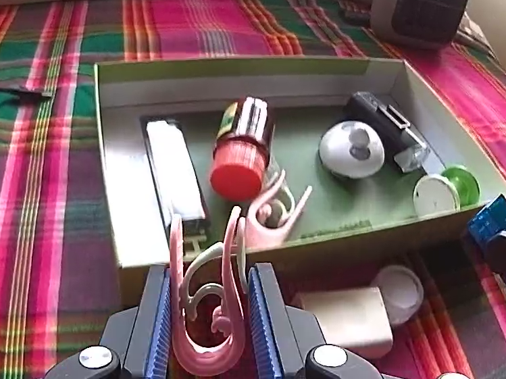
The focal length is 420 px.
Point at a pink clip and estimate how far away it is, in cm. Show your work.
Pixel: (258, 236)
Edge pixels: (252, 201), (293, 224)
Apparent size = √((293 − 252)² + (224 − 201)²) = 47 px
Physical size ≈ 2.3 cm
Depth = focal length × physical size ÷ apparent size = 420 × 2.3 ÷ 47 = 20.6 cm
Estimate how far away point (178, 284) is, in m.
0.116
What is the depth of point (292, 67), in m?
0.283
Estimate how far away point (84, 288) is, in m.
0.179
